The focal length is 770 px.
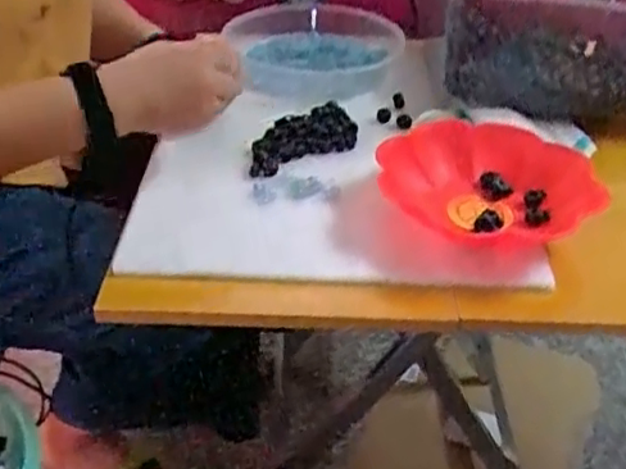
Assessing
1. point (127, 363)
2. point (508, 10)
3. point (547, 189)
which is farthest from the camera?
point (127, 363)

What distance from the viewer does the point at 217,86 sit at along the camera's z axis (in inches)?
32.42

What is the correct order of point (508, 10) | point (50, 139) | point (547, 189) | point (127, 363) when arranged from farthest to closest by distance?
point (127, 363) → point (508, 10) → point (547, 189) → point (50, 139)

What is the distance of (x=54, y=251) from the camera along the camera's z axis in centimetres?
84.0

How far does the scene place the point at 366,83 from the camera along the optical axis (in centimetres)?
97.9

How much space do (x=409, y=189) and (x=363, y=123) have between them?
18.7 cm

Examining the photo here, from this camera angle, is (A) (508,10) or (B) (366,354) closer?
(A) (508,10)

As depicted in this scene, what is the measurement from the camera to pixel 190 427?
1.061m

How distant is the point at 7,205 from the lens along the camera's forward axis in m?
0.811

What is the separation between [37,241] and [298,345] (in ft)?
1.242

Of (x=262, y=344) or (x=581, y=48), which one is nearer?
(x=581, y=48)

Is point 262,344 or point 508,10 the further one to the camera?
point 262,344

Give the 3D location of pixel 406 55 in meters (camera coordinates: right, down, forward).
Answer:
(0.117, -0.226, 0.963)

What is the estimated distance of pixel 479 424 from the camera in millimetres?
1220

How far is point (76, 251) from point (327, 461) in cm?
45.0

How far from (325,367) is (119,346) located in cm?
27.9

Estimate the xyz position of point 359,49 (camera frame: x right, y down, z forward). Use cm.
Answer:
(6.4, -25.3, 104.0)

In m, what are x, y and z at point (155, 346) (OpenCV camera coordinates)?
(-0.197, 0.141, 0.963)

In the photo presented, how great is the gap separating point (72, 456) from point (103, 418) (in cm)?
7.8

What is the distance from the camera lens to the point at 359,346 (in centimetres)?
100.6

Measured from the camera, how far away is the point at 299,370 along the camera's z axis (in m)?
1.046

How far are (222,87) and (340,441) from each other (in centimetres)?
50.0

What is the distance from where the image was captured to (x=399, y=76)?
97.9 cm
